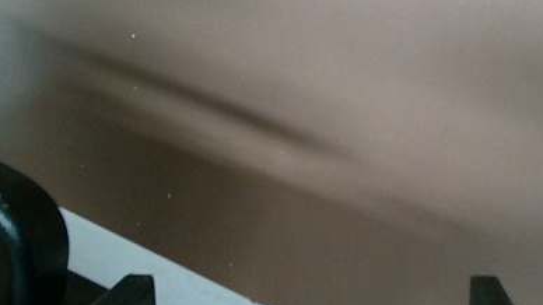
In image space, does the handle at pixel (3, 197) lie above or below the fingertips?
Above.
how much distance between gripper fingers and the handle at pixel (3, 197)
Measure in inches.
3.5 inches.
